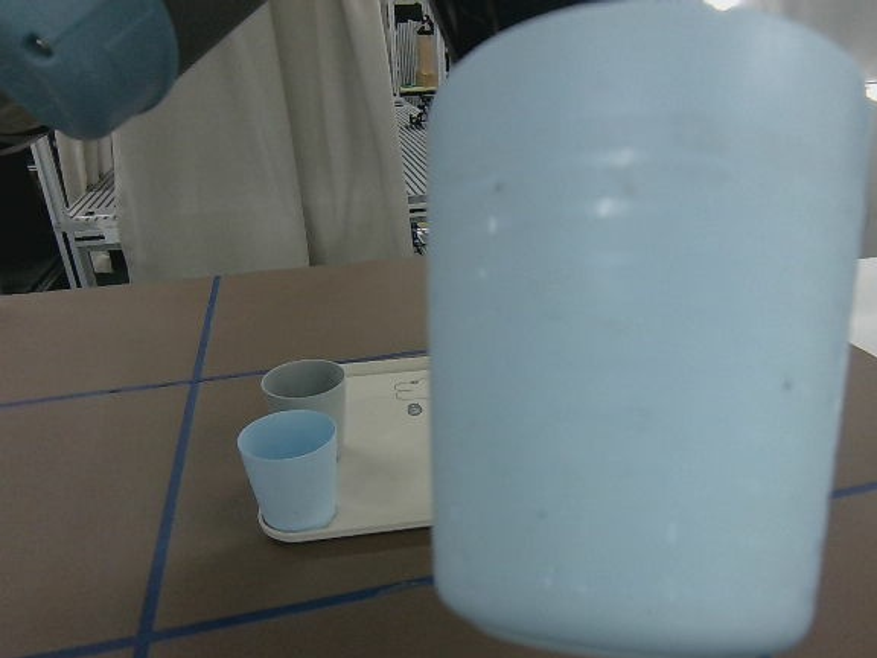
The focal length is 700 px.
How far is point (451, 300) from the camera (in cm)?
12.1
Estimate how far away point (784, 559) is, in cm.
10.8
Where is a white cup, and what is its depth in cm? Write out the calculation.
Position in the image: (293, 509)
Opposite edges: (286, 412), (290, 530)
Size in pixels = √((290 - 286)² + (530 - 412)²) = 118 px
Physical size ≈ 9.8 cm
Distance from the camera = focal length · physical size / size in pixels = 700 · 9.8 / 118 = 58.1 cm
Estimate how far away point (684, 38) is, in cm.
10.2
